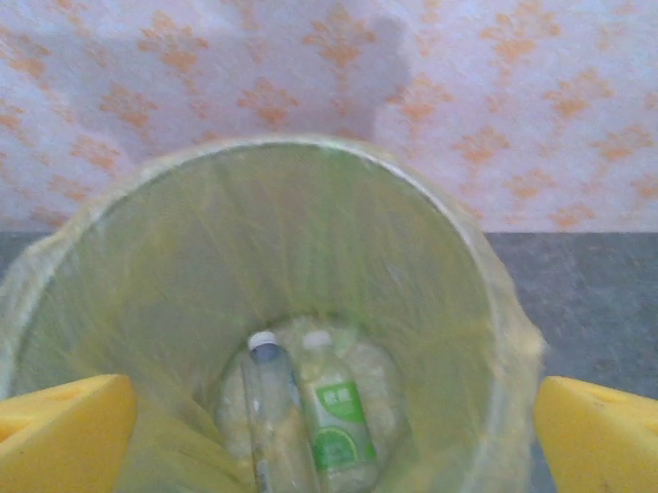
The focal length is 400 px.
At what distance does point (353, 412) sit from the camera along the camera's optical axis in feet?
1.28

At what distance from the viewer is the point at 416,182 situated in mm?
248

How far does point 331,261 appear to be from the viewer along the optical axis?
0.38 metres

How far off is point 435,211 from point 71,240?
220 millimetres

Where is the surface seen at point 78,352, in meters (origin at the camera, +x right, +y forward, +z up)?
(-0.157, 0.246, -0.068)

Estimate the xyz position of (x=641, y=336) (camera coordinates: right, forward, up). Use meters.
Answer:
(0.358, 0.463, -0.109)

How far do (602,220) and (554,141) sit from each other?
180 millimetres

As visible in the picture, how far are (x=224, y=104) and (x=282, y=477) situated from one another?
0.38m

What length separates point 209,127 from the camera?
416 mm

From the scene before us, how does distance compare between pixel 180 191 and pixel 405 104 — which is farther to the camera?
pixel 405 104

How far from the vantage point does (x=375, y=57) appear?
341 millimetres

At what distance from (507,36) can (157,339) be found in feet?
1.23

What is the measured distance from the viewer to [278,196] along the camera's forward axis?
31.2 cm

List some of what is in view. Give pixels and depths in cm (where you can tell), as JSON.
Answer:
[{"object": "bag-lined bin", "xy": [432, 267]}, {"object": "green-labelled bottle", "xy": [336, 416], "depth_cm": 39.0}, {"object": "clear white-capped bottle", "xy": [269, 394]}]

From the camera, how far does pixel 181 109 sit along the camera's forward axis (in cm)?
39.7

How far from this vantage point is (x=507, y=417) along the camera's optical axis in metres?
0.17

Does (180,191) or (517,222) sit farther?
(517,222)

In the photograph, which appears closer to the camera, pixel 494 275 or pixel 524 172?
pixel 494 275
